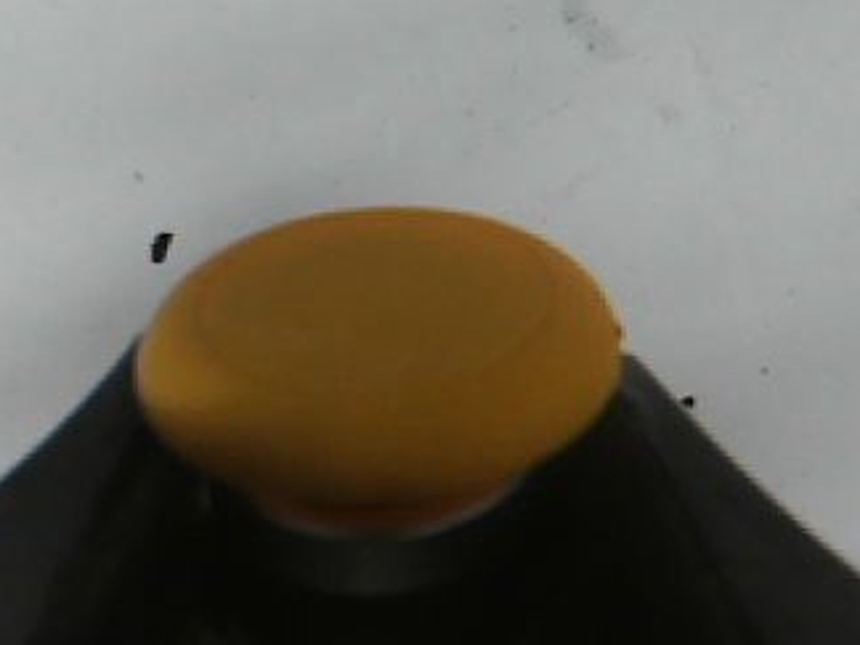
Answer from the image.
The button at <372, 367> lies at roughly 9.6 cm from the camera.
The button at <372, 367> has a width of 3.7 cm.
